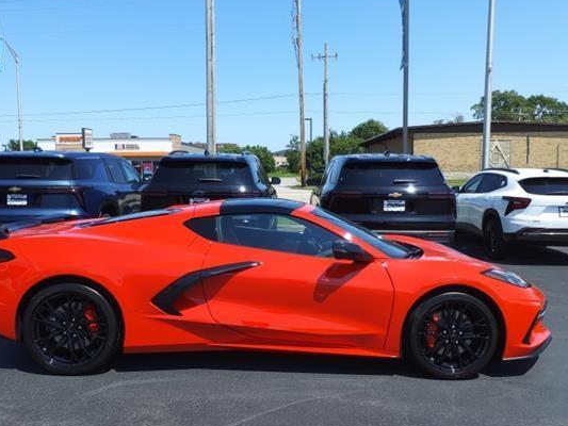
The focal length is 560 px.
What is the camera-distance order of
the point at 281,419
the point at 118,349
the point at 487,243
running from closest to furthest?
the point at 281,419 → the point at 118,349 → the point at 487,243

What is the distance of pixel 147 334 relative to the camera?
407 cm

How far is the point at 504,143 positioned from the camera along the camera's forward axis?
129ft

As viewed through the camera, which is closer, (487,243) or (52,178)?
(52,178)

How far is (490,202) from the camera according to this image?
9.46m

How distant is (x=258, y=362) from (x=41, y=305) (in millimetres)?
1683

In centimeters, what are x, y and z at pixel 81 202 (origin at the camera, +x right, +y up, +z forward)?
(-296, 15, 815)

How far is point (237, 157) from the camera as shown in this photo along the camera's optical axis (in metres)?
8.15

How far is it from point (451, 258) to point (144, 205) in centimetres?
483

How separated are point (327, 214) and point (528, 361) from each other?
196 centimetres

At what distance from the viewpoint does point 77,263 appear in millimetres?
4014

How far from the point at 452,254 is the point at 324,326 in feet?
4.19

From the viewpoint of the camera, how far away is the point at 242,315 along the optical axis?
4.02 m

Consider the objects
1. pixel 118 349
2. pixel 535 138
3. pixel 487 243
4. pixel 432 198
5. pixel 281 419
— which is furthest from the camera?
pixel 535 138

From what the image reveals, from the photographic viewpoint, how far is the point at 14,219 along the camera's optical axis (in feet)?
26.0

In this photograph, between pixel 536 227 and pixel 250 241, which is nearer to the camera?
pixel 250 241

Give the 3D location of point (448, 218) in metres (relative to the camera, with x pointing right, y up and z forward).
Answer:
(2.25, -0.08, 7.76)

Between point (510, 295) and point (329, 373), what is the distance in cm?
141

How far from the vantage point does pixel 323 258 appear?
13.4 feet

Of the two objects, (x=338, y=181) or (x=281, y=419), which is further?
(x=338, y=181)

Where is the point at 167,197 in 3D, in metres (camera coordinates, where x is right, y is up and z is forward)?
(-1.61, 0.21, 7.76)

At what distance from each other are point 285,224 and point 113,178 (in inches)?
242

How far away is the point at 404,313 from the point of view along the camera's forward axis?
3991 millimetres
